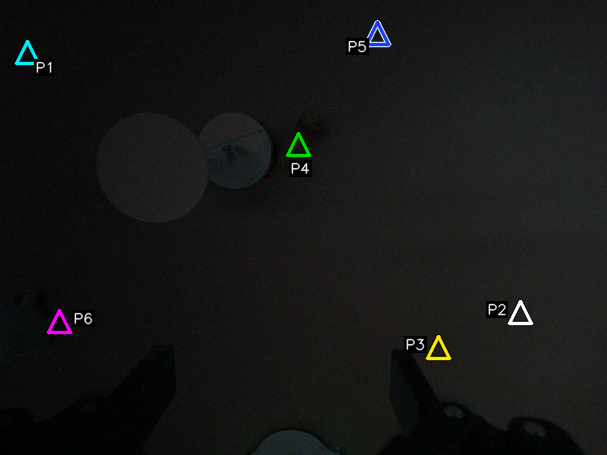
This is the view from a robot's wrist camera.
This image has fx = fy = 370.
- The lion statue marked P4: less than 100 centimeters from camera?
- yes
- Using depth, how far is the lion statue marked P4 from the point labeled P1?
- 45.7 centimeters
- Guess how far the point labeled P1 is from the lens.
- 57.8 centimeters
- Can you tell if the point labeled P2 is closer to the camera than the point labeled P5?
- no
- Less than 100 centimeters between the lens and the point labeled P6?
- yes
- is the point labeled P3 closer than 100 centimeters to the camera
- yes
